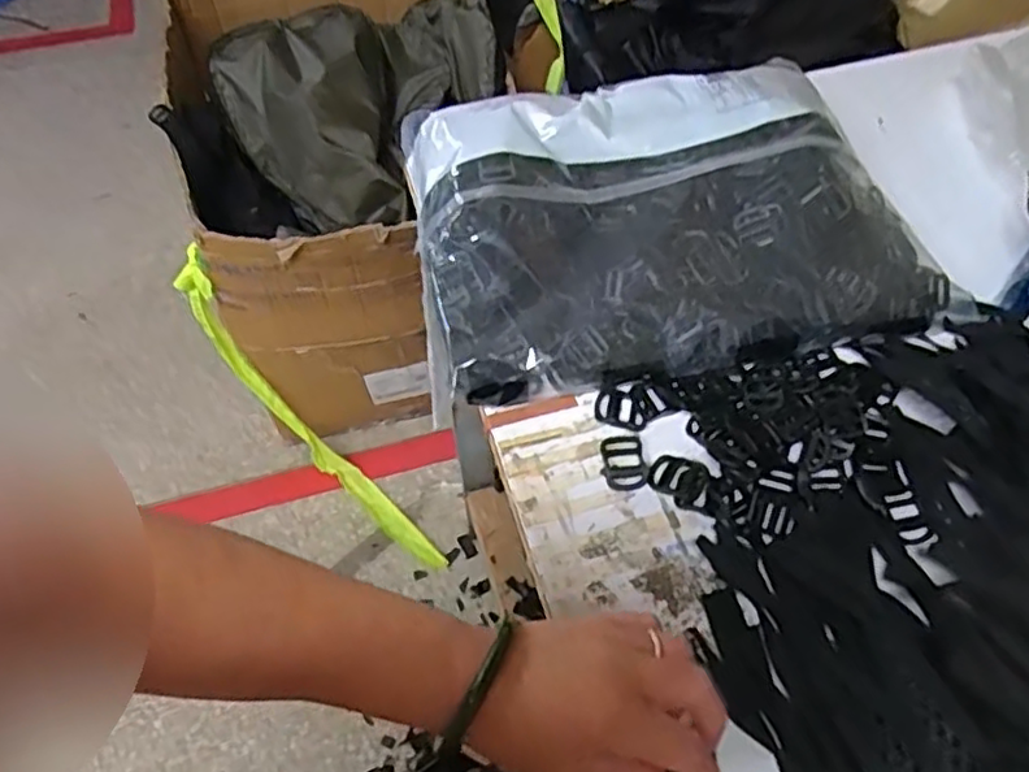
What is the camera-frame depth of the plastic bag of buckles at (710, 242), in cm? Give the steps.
Edge pixels: (431, 394), (948, 279)
True size across the view: about 38.3 cm
Size in the image = sqrt((948 - 431)^2 + (394 - 279)^2) = 530 px
Focal length: about 780 px
Depth = focal length * true size / size in the image = 780 * 38.3 / 530 = 56.4 cm
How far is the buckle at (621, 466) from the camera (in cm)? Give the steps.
Edge pixels: (624, 435), (624, 492)
True size across the view: about 3.7 cm
Size in the image = 492 - 435 = 57 px
Depth = focal length * true size / size in the image = 780 * 3.7 / 57 = 50.6 cm
